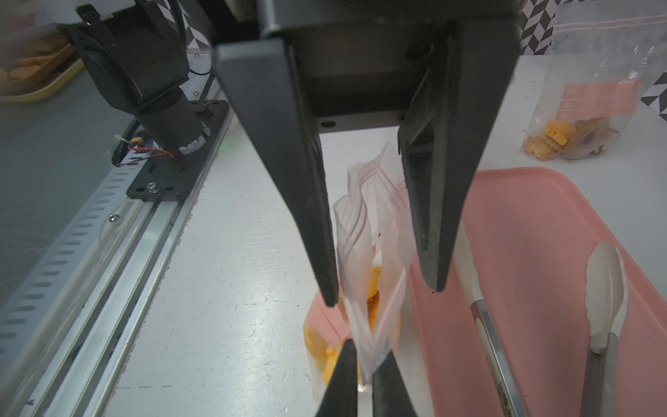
the pink tray @ [536, 229] lateral position vs fingertips (inches; count right as positive): 8
the bag @ [608, 59] lateral position vs fingertips (inches; count right as positive): 12
fingers to the bag @ [608, 59] forward along the gripper's pointing direction (inches): 10
